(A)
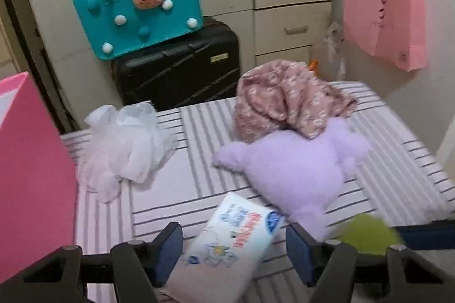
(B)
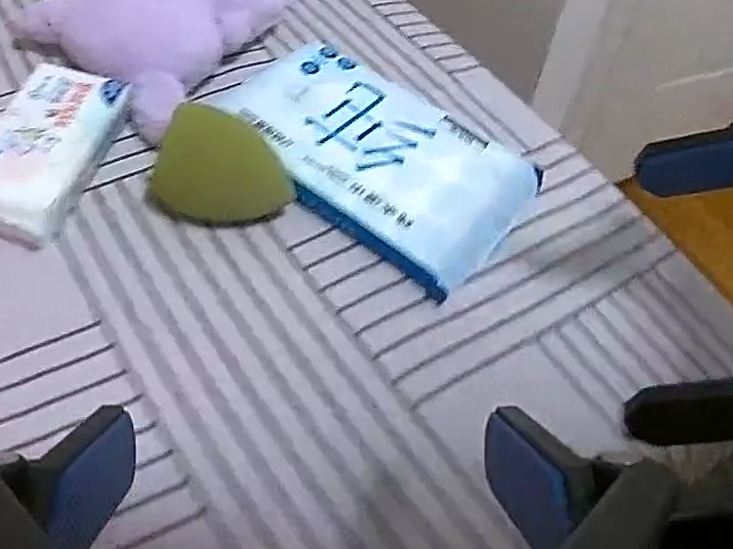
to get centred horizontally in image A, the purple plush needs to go left.
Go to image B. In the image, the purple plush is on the left.
